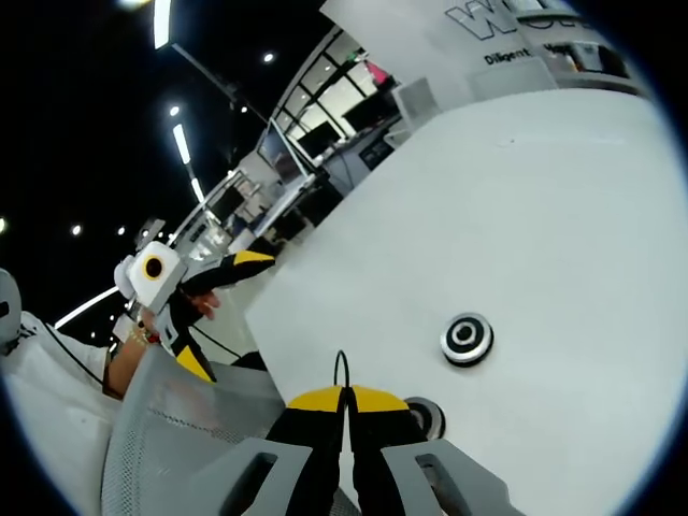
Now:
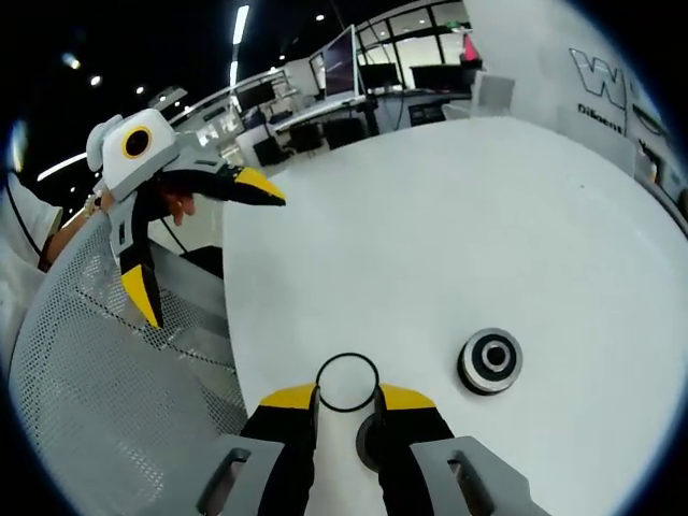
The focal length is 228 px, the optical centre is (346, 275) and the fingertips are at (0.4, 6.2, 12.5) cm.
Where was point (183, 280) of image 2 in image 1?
[240, 382]
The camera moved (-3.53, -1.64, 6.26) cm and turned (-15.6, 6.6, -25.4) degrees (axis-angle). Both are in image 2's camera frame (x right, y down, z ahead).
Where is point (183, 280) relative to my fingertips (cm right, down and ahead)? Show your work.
Same point in image 1: (240, 382)
Lens distortion: too large to triangulate
Depth by eye ~ 21.9 cm
Right of the camera ~ -19.3 cm
Down from the camera ~ 0.6 cm
From the fingertips = (right, down, depth) - fingertips = (-19.3, 0.6, 21.9) - (0.4, 6.2, 12.5) = (-19.7, -5.6, 9.4) cm
If I closed now, would that point be between the fingertips? no
